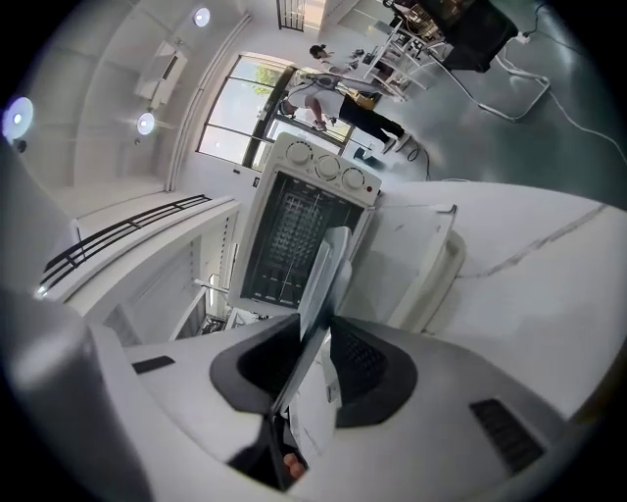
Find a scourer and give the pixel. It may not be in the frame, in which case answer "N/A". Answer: N/A
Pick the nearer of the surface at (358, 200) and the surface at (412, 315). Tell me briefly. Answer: The surface at (412, 315), I think.
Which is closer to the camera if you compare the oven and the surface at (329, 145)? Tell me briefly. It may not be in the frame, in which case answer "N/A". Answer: The oven is closest.
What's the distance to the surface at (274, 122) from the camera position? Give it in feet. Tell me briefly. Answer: Somewhere near 10.8 feet.
